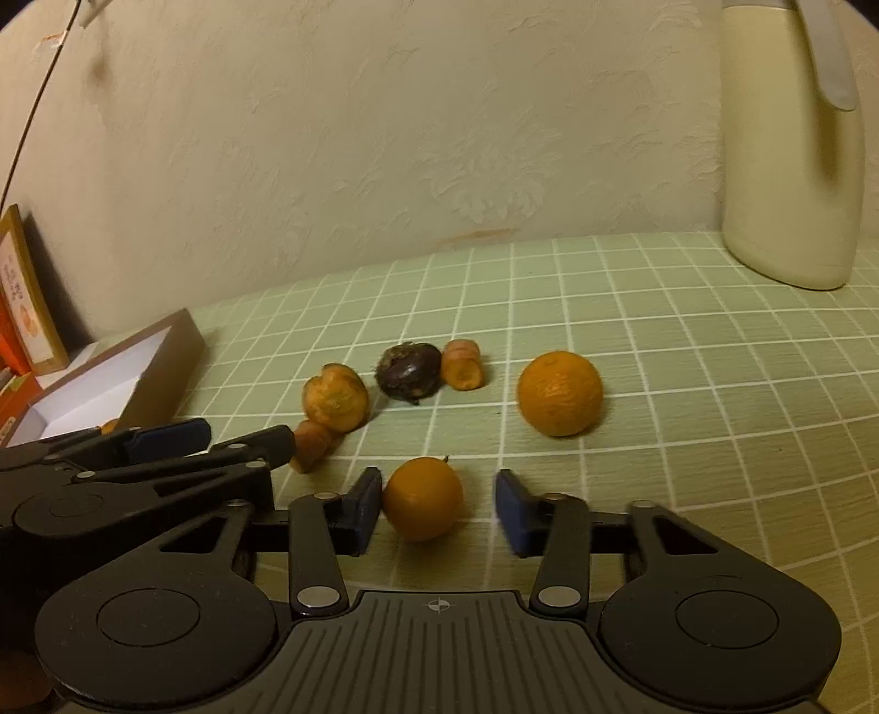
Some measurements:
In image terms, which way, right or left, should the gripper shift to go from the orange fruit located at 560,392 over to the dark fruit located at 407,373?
left
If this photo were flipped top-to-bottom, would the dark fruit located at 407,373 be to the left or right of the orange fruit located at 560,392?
left
